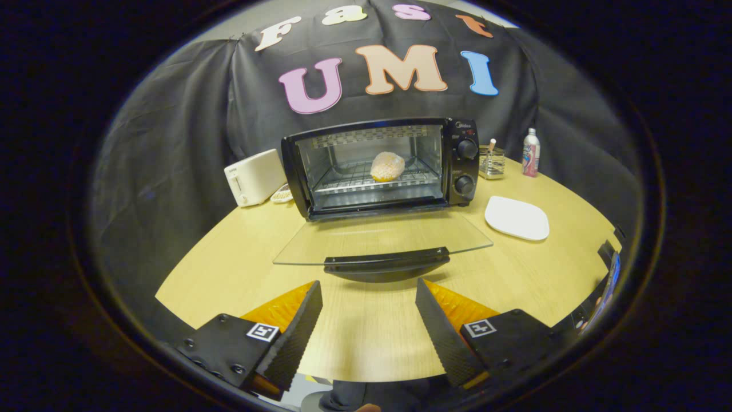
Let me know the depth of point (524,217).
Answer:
27.7 centimeters
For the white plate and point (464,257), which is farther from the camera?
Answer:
the white plate
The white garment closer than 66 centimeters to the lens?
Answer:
not found
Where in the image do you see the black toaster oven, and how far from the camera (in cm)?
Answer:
(457,166), 29.1 centimeters
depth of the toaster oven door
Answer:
30.2 centimeters
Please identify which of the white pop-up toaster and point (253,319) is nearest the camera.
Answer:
point (253,319)
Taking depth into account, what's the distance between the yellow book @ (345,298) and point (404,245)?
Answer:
no yellow book visible
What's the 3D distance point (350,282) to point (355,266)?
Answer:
6.3 centimeters
